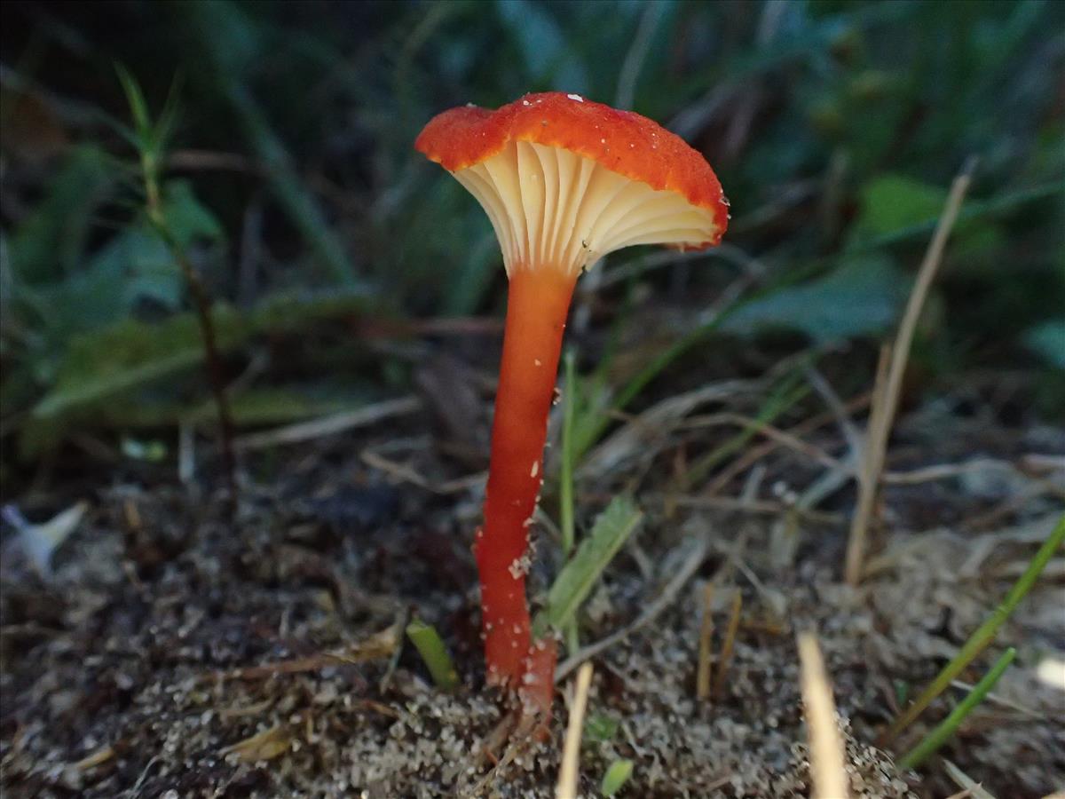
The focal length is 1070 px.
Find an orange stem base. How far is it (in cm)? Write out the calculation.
Pixel: (518, 475)
Endpoints: (506, 686), (534, 271)
Apparent size = sqrt((534 - 506)^2 + (686 - 271)^2) = 416 px
Physical size ≈ 2.9 cm
Depth = focal length * physical size / apparent size = 1070 * 2.9 / 416 = 7.5 cm
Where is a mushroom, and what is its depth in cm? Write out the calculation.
Pixel: (547, 241)
Endpoints: (495, 684), (585, 100)
Apparent size = sqrt((585 - 495)^2 + (684 - 100)^2) = 591 px
Physical size ≈ 4.0 cm
Depth = focal length * physical size / apparent size = 1070 * 4.0 / 591 = 7.2 cm
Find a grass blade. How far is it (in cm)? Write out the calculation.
Pixel: (569, 481)
Endpoints: (569, 350), (569, 652)
Apparent size = 652 - 350 = 302 px
Physical size ≈ 2.4 cm
Depth = focal length * physical size / apparent size = 1070 * 2.4 / 302 = 8.5 cm
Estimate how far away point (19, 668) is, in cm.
8.2
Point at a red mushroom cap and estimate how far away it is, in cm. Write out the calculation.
Pixel: (580, 138)
Endpoints: (433, 117), (713, 170)
Apparent size = sqrt((713 - 433)^2 + (170 - 117)^2) = 285 px
Physical size ≈ 1.8 cm
Depth = focal length * physical size / apparent size = 1070 * 1.8 / 285 = 6.8 cm
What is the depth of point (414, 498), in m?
0.101
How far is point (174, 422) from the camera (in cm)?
10.9
